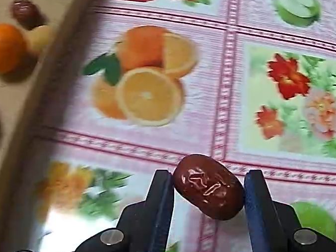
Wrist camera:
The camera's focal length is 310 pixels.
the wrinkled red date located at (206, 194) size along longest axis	0.031m.
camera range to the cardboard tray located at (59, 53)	0.201m.
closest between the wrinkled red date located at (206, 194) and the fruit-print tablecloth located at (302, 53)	The wrinkled red date.
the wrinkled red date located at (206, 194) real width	0.020m.
